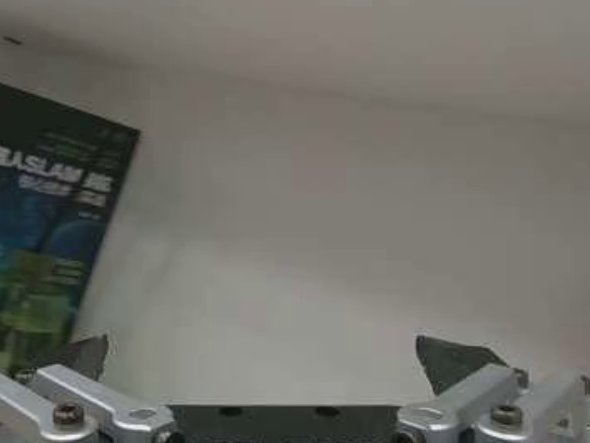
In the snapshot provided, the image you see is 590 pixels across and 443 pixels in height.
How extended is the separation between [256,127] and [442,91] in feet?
0.64

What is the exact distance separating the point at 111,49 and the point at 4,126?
135mm

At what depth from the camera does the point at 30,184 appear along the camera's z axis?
61.4 centimetres

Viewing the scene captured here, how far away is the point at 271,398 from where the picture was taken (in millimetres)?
572

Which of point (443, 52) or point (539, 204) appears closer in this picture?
point (443, 52)

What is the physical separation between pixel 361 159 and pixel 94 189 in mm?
285

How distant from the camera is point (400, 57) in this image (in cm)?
43.2

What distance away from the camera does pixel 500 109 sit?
1.615ft

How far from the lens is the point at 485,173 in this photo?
1.675ft

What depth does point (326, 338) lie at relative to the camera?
555mm

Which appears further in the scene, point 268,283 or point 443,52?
point 268,283

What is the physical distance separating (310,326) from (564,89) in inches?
10.77

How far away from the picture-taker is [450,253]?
516 millimetres

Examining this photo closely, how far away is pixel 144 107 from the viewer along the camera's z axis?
0.69 meters

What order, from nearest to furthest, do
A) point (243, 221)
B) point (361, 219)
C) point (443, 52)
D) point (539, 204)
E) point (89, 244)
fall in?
point (443, 52), point (539, 204), point (361, 219), point (243, 221), point (89, 244)

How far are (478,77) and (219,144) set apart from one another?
11.07 inches

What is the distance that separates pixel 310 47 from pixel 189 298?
0.28 metres

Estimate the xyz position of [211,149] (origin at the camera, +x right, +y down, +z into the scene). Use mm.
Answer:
(-83, -71, 641)

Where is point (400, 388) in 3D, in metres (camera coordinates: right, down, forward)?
(0.080, 0.129, 0.519)

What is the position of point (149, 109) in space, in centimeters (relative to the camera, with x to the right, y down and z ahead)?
(-15.6, -12.0, 68.9)

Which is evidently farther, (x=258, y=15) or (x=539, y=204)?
(x=539, y=204)

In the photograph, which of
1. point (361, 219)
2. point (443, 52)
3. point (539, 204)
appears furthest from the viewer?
point (361, 219)

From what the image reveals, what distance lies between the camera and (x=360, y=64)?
0.47 meters
